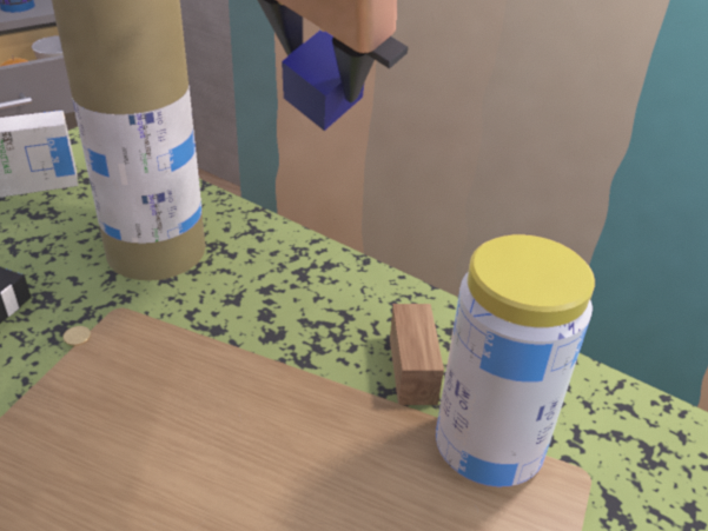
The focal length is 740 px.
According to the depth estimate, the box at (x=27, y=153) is 69.5 centimeters from the camera.
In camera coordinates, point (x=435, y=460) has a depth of 48.5 centimeters.
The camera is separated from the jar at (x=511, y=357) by 39.7 centimeters.
